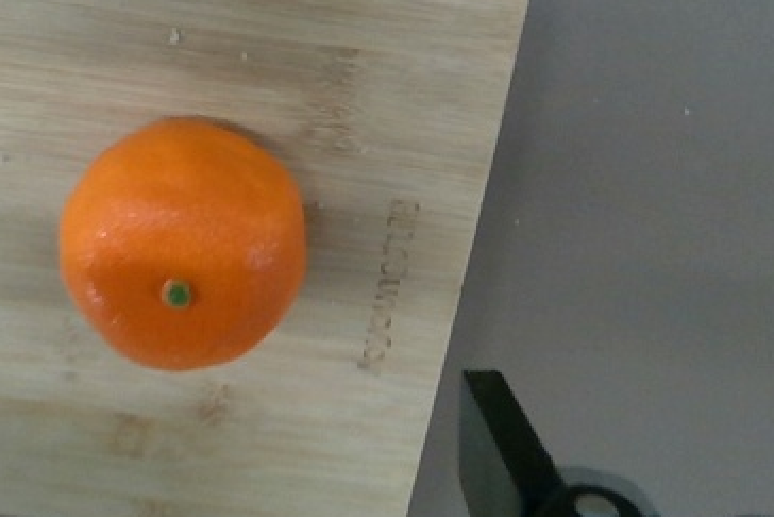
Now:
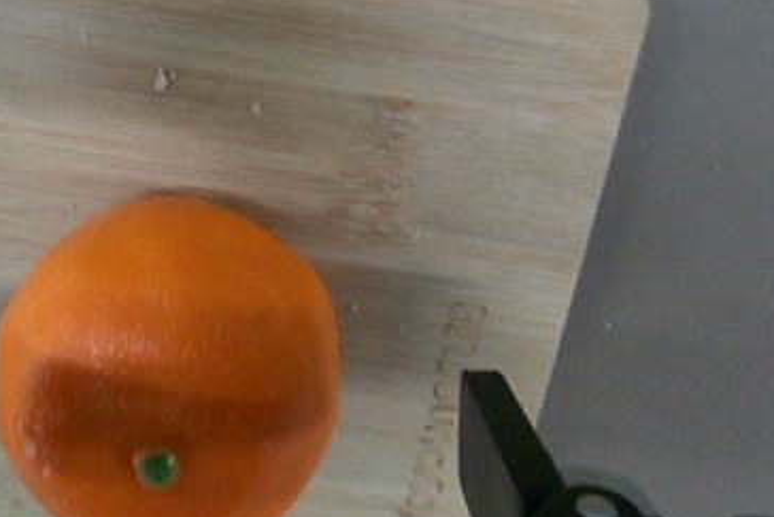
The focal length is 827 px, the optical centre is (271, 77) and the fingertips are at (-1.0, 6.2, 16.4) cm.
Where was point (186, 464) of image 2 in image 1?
[196, 294]
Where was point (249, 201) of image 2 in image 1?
[240, 125]
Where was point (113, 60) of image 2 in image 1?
[139, 22]
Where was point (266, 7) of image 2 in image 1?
out of view
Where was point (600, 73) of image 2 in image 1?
[497, 27]
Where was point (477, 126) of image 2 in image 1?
[407, 67]
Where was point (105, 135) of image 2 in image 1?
[133, 77]
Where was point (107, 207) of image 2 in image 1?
[135, 130]
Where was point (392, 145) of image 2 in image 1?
[344, 82]
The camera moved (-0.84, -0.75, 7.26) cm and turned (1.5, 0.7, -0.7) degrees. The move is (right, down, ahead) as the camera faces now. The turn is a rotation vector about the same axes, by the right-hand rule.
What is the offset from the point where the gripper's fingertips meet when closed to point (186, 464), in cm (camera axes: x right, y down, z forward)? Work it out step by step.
Same point in image 1: (196, 294)
Lens distortion: small
Corrected for the turn = (196, 294) rotated by (-1.5, -0.7, 0.7) degrees = (182, 317)
Parallax in y = 317 - 464 = -147 px
Pixels from centre = 317 - 77 = 240 px
Depth = (focal length · move down - pixels from centre · move ahead) / parallax = (827 · (-0.75) - 240 · 7.26) / (-147) = (-620.25 - 1742.4) / (-147) = -2362.65 / (-147) = 16.1 cm
Right of the camera = (x - centre x) · depth / focal length = (186 - 271) · 16.1 / 827 = -1.7 cm
Down from the camera = (y - centre y) · depth / focal length = (464 - 77) · 16.1 / 827 = 7.5 cm
From the fingertips = (right, down, depth) - fingertips = (-1.7, 7.5, 16.1) - (-1.0, 6.2, 16.4) = (-0.7, 1.3, -0.3) cm
Is that point where the fingertips would close? maybe
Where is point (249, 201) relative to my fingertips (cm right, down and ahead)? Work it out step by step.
Same point in image 1: (240, 125)
Lens distortion: small
Corrected for the turn = (240, 125) rotated by (-1.5, -0.7, 0.7) degrees = (229, 146)
Parallax in y = 146 - 201 = -55 px
Pixels from centre = 146 - 77 = 69 px
Depth = (focal length · move down - pixels from centre · move ahead) / parallax = (827 · (-0.75) - 69 · 7.26) / (-55) = (-620.25 - 500.94) / (-55) = -1121.19 / (-55) = 20.4 cm
Right of the camera = (x - centre x) · depth / focal length = (249 - 271) · 20.4 / 827 = -0.5 cm
Down from the camera = (y - centre y) · depth / focal length = (201 - 77) · 20.4 / 827 = 3.1 cm
From the fingertips = (right, down, depth) - fingertips = (-0.5, 3.1, 20.4) - (-1.0, 6.2, 16.4) = (0.5, -3.1, 4.0) cm
Is that point where the fingertips would close? no
